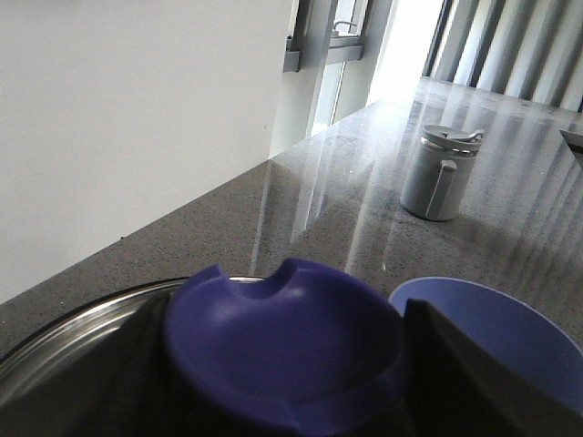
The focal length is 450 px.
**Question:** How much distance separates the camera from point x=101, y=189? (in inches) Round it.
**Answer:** Roughly 17 in.

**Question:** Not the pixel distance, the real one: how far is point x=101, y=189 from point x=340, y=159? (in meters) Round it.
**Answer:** That's roughly 0.50 m.

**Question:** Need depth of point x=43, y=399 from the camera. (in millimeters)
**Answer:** That's 64 mm.

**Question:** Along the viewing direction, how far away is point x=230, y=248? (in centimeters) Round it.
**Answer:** Roughly 50 cm from the viewpoint.

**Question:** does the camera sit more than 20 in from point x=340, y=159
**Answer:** yes

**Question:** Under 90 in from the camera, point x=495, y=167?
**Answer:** yes

